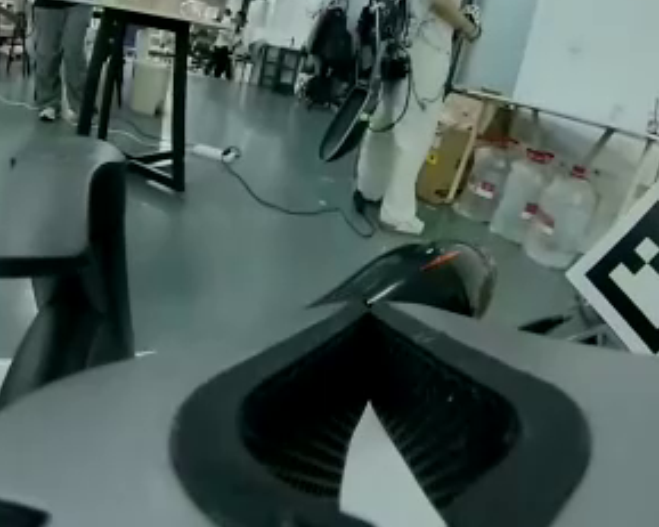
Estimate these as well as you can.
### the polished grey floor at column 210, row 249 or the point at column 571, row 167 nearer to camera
The polished grey floor at column 210, row 249 is nearer the lens.

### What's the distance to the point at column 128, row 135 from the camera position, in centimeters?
Roughly 189.8 centimeters from the viewpoint.

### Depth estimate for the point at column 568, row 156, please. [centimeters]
Maybe 163.7 centimeters.

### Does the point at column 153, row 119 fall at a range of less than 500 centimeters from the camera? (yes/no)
yes

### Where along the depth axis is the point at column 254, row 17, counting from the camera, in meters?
Its depth is about 5.088 meters.

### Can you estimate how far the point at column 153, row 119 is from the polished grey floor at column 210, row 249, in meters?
They're about 1.724 meters apart.

